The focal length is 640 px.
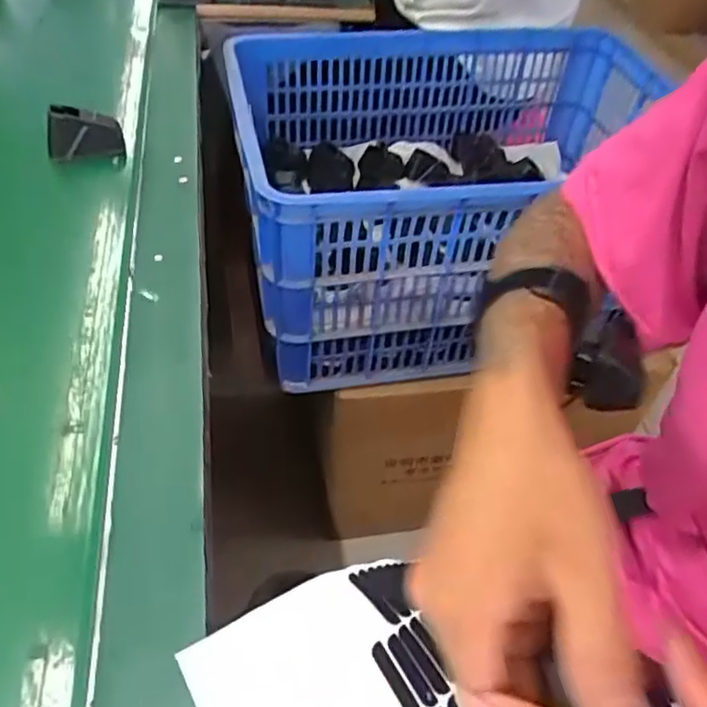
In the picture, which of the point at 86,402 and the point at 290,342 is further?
the point at 290,342

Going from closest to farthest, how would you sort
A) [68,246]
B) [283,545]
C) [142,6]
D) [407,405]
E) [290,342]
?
[290,342]
[407,405]
[283,545]
[142,6]
[68,246]

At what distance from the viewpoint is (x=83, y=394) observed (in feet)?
1.37

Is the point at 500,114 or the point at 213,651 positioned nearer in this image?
the point at 213,651

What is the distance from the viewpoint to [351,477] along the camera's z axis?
960 millimetres

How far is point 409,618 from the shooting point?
33.9 centimetres

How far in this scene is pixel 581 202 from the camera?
400 millimetres

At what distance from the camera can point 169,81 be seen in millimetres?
885

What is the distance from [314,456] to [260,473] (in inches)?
3.82

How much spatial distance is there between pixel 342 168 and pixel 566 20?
1.552 ft

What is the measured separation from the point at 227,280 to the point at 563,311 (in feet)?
3.19

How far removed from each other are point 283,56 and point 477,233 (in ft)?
1.35

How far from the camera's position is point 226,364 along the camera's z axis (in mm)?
1278

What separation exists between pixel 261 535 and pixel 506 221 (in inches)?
25.60

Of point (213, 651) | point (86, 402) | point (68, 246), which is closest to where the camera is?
point (213, 651)

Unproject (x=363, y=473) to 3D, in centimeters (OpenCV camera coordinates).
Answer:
(1.5, 17.8, 95.6)

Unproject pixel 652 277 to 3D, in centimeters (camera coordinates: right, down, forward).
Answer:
(16.6, -4.2, 35.8)

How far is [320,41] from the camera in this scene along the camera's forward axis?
87.9 cm

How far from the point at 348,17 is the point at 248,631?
801 millimetres

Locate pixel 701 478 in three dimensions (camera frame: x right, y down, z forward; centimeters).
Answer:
(20.3, 7.3, 37.4)

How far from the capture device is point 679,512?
40.9cm

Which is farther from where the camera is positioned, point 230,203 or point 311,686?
point 230,203

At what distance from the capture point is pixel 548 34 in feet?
3.02
